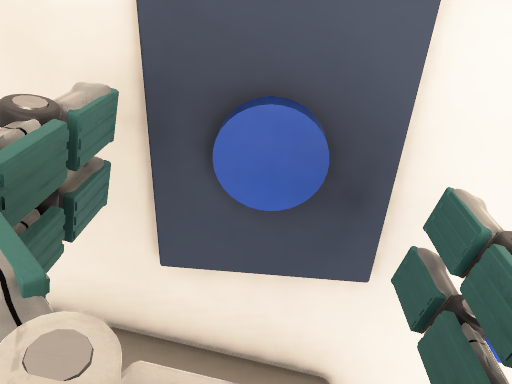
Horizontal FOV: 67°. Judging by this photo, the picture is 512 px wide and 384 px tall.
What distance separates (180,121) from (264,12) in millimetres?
60

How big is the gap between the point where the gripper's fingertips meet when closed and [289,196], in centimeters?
3.5

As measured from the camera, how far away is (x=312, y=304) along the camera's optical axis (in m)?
0.24

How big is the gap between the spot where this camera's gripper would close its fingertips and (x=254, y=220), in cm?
5.7

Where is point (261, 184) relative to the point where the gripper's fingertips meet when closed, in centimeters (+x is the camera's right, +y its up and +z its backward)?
(-0.3, 0.4, -3.1)

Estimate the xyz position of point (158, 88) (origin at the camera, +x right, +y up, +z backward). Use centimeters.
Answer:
(-4.3, 4.6, -17.3)

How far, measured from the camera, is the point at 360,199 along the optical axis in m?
0.19

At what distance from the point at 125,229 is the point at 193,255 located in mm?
42

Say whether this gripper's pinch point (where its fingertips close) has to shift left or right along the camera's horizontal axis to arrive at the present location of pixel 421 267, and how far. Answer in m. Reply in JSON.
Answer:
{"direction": "right", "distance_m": 0.056}

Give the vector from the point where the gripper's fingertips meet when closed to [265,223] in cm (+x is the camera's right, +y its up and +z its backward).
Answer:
(0.0, -1.6, -5.6)

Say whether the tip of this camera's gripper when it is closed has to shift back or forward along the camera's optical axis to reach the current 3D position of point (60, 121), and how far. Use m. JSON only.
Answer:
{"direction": "back", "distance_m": 0.047}

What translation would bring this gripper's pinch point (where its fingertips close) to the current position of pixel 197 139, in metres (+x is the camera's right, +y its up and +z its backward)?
(-0.033, 0.026, -0.035)

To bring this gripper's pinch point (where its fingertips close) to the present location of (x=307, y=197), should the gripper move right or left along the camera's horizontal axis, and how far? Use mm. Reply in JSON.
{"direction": "right", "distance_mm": 19}

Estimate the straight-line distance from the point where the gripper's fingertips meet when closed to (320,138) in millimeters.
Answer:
37

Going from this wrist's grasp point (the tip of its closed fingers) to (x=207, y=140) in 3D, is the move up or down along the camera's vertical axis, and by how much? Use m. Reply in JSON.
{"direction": "up", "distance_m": 0.025}

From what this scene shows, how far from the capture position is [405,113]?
0.17 m

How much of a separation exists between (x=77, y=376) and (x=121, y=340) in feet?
0.75

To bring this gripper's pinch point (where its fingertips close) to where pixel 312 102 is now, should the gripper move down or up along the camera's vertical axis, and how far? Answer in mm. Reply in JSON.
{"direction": "up", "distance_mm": 40}

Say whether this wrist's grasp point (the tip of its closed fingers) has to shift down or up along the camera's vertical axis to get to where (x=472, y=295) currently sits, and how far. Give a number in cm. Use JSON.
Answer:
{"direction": "down", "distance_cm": 2.9}

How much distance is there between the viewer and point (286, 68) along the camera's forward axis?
165mm
